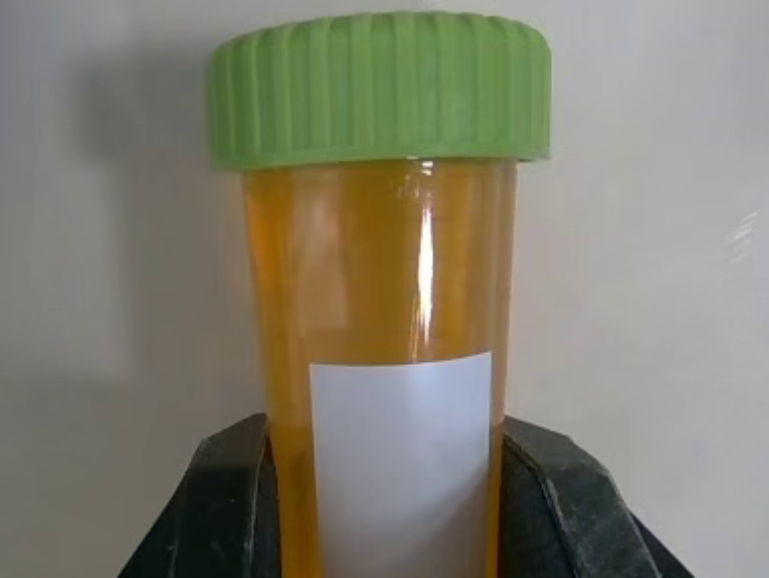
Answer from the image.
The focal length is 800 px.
What's the actual width across the green cap at (401,83)? Answer: 0.5 inches
From this vantage point, how far off is the green cap at (401,83)? Answer: 2.7 inches
Check the length of the green cap at (401,83). Answer: 1.3 inches
Can you measure the yellow test tube at (375,133) to the green cap at (401,83)? Answer: 0.2 inches
